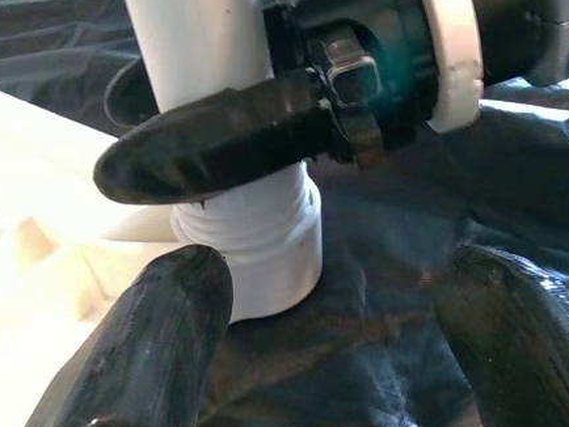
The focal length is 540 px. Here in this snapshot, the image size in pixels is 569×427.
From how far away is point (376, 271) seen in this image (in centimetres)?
19.2

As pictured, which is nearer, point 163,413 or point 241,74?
point 163,413

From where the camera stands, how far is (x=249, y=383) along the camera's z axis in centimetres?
16.5

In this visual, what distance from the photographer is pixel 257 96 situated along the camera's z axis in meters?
0.130

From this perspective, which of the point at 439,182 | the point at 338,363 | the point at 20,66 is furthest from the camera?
the point at 20,66

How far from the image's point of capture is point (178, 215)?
0.170 m

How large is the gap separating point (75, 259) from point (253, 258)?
0.185 ft

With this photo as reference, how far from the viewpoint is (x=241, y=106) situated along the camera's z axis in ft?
0.426

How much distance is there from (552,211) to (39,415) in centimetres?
19.7

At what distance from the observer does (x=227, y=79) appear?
0.466ft

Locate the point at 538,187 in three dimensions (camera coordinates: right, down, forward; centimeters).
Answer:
(10.2, -1.0, 21.1)

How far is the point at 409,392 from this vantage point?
0.154 m

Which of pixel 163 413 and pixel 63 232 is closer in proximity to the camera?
pixel 163 413

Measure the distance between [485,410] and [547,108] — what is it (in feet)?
0.622

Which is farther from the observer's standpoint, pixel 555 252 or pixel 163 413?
pixel 555 252

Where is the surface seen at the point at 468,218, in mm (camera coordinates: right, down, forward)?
(73, 2, 208)

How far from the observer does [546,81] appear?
0.150 meters

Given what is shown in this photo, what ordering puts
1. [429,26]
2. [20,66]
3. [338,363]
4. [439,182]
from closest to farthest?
[429,26]
[338,363]
[439,182]
[20,66]

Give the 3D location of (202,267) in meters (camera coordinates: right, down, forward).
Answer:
(-0.014, 0.009, 0.091)

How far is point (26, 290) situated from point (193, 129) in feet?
0.258

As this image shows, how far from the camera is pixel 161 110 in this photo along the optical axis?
0.158 metres

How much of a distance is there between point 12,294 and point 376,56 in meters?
0.125
